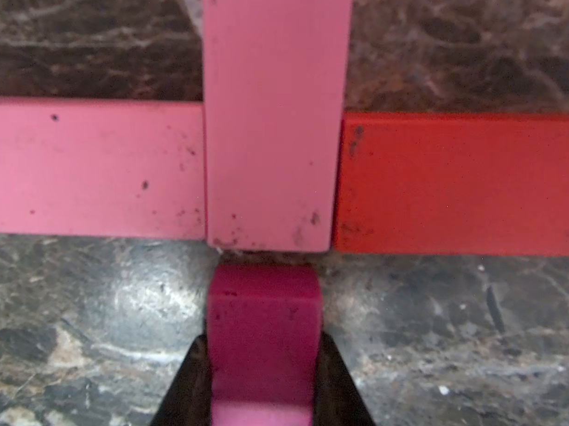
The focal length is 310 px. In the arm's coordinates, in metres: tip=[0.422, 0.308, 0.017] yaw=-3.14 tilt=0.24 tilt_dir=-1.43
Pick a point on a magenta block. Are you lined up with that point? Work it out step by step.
Magenta block: at (263, 304)
Where the gripper would land: (260, 348)
Offset right in the picture ≈ 0.001 m
Offset up in the picture ≈ 0.023 m
Picture right, in the arm's axes = (cos(yaw), sin(yaw)) = (cos(-3.14), sin(-3.14)) = (-1.000, -0.002)
Picture up, in the arm's axes = (-sin(yaw), cos(yaw)) = (0.002, -1.000)
Move = offset right * picture right + offset up * picture up = 0.001 * (-1.000, -0.002) + 0.023 * (0.002, -1.000) = (-0.001, -0.023) m
Goal = tip + move = (0.422, 0.308) + (-0.001, -0.023) = (0.421, 0.285) m
Length of the move = sqrt((-0.001)^2 + (-0.023)^2) = 0.023 m
Lined up (within 0.02 m)? 0.023 >= 0.02, so no
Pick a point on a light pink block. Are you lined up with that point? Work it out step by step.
Light pink block: at (277, 87)
Where the gripper would land: (260, 348)
Offset right in the picture ≈ 0.003 m
Offset up in the picture ≈ 0.072 m
Picture right, in the arm's axes = (cos(yaw), sin(yaw)) = (cos(-3.14), sin(-3.14)) = (-1.000, -0.002)
Picture up, in the arm's axes = (-sin(yaw), cos(yaw)) = (0.002, -1.000)
Move = offset right * picture right + offset up * picture up = 0.003 * (-1.000, -0.002) + 0.072 * (0.002, -1.000) = (-0.003, -0.072) m
Goal = tip + move = (0.422, 0.308) + (-0.003, -0.072) = (0.419, 0.236) m
Length of the move = sqrt((-0.003)^2 + (-0.072)^2) = 0.072 m
Lined up (within 0.02 m)? 0.072 >= 0.02, so no
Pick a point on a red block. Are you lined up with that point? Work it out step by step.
Red block: at (482, 186)
Where the gripper would land: (260, 348)
Offset right in the picture ≈ 0.048 m
Offset up in the picture ≈ 0.052 m
Picture right, in the arm's axes = (cos(yaw), sin(yaw)) = (cos(-3.14), sin(-3.14)) = (-1.000, -0.002)
Picture up, in the arm's axes = (-sin(yaw), cos(yaw)) = (0.002, -1.000)
Move = offset right * picture right + offset up * picture up = 0.048 * (-1.000, -0.002) + 0.052 * (0.002, -1.000) = (-0.048, -0.052) m
Goal = tip + move = (0.422, 0.308) + (-0.048, -0.052) = (0.374, 0.256) m
Length of the move = sqrt((-0.048)^2 + (-0.052)^2) = 0.071 m
Lined up (within 0.02 m)? 0.071 >= 0.02, so no
